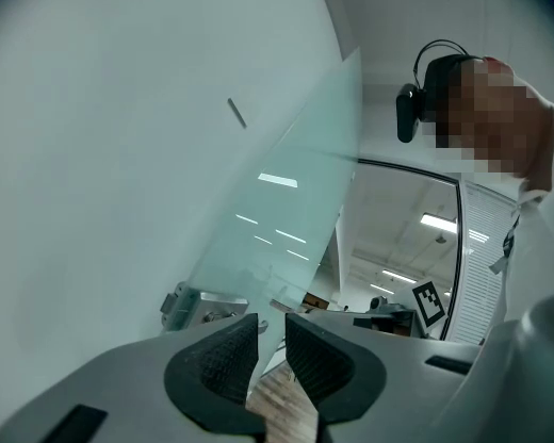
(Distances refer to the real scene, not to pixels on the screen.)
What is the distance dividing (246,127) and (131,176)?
300 millimetres

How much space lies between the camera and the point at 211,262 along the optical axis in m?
0.224

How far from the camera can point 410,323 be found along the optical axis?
0.468 feet

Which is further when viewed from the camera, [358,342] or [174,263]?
[174,263]

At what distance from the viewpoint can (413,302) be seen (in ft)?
0.513

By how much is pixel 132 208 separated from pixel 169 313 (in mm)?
201

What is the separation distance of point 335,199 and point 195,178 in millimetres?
792

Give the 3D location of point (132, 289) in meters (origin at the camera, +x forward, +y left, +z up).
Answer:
(0.244, 0.298, -0.133)

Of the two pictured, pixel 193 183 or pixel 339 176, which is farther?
pixel 339 176

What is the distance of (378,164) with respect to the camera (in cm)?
127.8

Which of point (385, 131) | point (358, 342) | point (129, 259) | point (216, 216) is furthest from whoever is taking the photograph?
point (385, 131)

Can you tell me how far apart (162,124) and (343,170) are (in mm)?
942

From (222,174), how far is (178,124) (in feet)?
0.492

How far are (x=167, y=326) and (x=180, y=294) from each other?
0.167ft

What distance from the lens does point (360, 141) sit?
4.275 ft

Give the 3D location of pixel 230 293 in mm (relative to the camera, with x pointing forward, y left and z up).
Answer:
(281, 89, -137)

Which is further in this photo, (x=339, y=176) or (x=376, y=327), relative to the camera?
(x=339, y=176)

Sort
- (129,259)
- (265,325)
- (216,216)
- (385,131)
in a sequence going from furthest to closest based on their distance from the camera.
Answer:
(385,131), (216,216), (265,325), (129,259)

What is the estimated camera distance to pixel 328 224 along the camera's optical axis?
0.937m

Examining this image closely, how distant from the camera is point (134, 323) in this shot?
0.245m

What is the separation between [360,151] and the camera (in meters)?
1.319

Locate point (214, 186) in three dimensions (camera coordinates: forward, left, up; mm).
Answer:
(371, 149, 85)

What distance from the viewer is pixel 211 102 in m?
0.303
